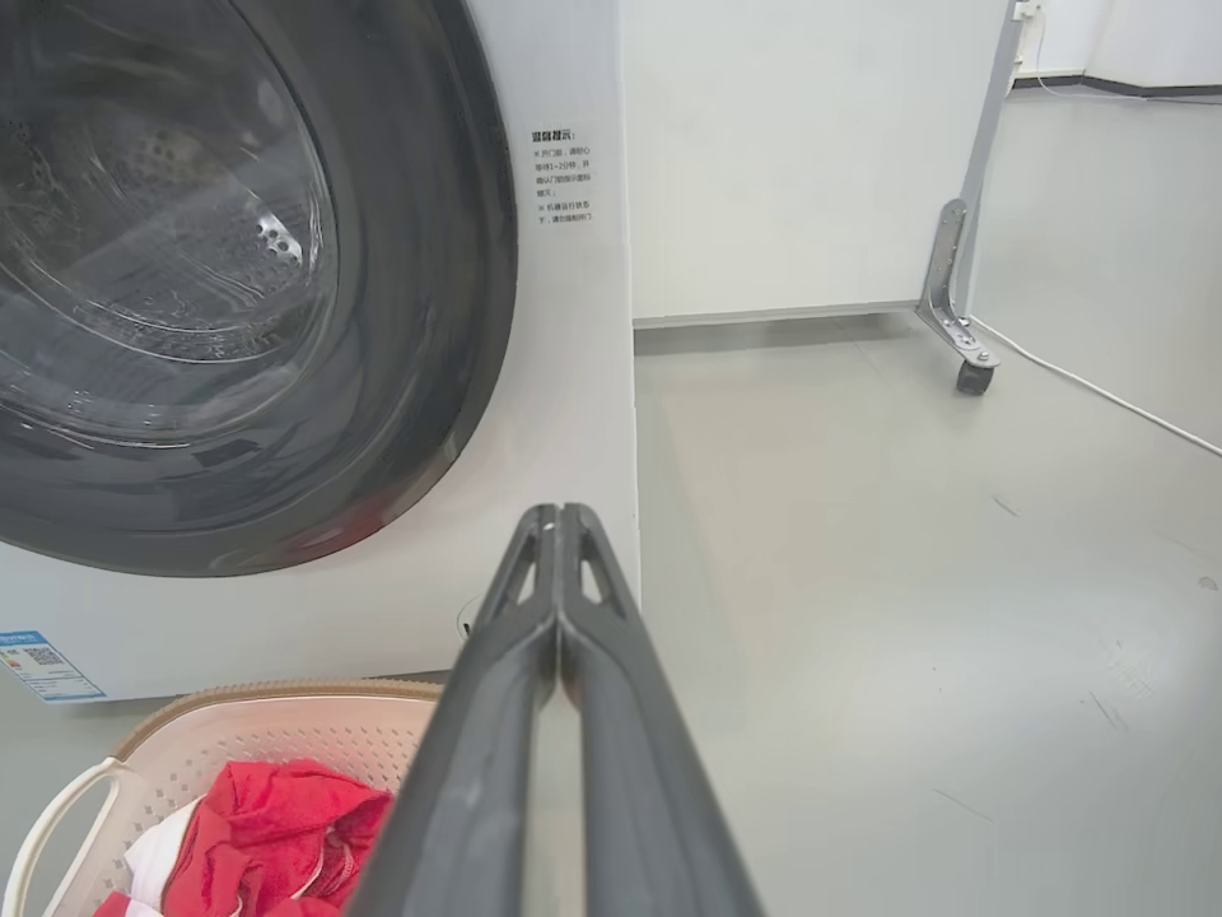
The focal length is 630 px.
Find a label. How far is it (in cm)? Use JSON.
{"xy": [563, 154], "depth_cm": 32.3}
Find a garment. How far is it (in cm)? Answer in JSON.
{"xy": [280, 832], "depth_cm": 43.2}
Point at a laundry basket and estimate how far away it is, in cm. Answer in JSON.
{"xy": [348, 724], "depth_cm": 46.2}
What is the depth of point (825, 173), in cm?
87.6
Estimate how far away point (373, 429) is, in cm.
39.1
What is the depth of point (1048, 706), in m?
0.54
